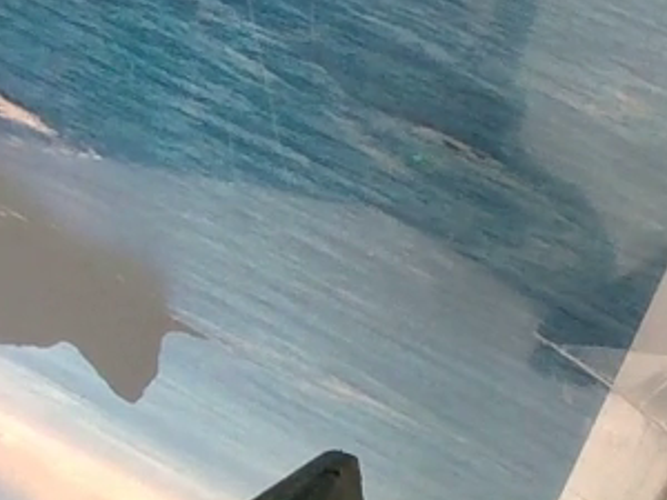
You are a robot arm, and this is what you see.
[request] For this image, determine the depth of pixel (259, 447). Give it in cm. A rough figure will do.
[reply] ~21 centimetres
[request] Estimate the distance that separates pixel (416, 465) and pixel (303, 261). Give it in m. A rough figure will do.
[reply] ~0.05 metres
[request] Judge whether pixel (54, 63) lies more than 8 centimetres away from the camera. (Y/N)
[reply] Y
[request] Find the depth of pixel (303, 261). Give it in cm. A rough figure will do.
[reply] ~19 centimetres
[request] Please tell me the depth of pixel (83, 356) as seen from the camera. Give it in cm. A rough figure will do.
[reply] ~23 centimetres
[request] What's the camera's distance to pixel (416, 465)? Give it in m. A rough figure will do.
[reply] ~0.19 metres
